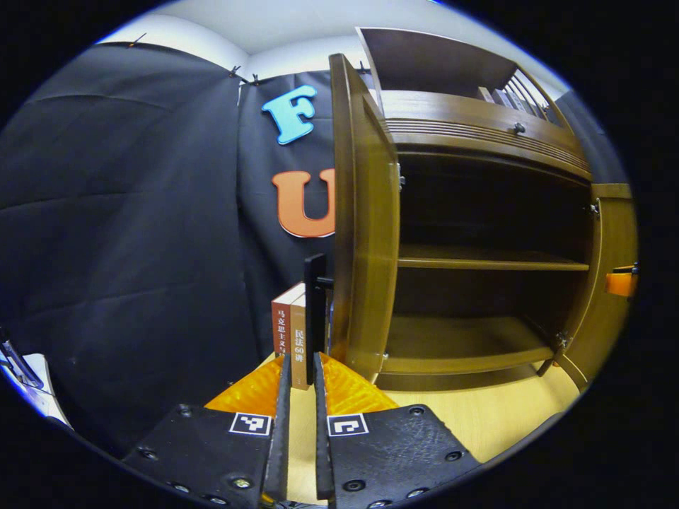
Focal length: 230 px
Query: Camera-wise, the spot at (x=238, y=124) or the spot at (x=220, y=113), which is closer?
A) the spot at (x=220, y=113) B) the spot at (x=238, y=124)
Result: A
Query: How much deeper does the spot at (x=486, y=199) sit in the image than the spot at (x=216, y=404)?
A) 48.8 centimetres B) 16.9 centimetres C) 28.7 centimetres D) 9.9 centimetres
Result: A
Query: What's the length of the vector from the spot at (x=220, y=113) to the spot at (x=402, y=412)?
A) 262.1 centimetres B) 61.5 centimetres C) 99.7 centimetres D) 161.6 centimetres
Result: C
